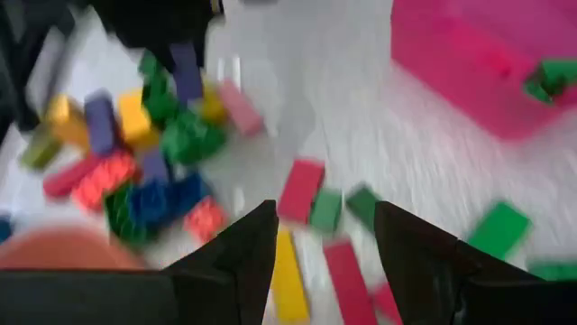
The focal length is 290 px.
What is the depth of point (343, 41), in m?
0.37
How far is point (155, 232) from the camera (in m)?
0.28
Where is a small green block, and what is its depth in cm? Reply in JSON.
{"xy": [503, 226], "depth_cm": 23.7}
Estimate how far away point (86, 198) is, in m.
0.28
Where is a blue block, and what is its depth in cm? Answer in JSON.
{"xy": [99, 109], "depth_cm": 31.0}
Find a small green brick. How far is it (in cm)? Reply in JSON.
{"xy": [363, 199], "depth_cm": 26.2}
